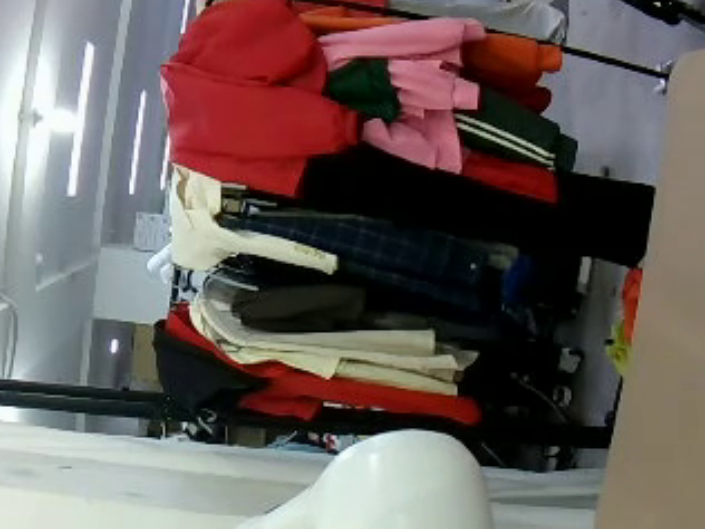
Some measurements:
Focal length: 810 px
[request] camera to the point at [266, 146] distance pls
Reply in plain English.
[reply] Depth: 179 centimeters.
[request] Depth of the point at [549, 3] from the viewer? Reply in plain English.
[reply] Roughly 375 centimeters.
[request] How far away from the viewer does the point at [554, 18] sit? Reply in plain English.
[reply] Roughly 362 centimeters from the viewpoint.
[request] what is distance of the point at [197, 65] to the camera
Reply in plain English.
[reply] It's 183 centimeters away.
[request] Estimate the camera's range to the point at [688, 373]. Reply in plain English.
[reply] Roughly 79 centimeters from the viewpoint.
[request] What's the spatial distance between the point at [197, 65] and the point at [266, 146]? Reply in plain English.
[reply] My estimate is 26 centimeters.
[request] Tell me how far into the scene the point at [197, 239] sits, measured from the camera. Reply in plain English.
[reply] About 189 centimeters.
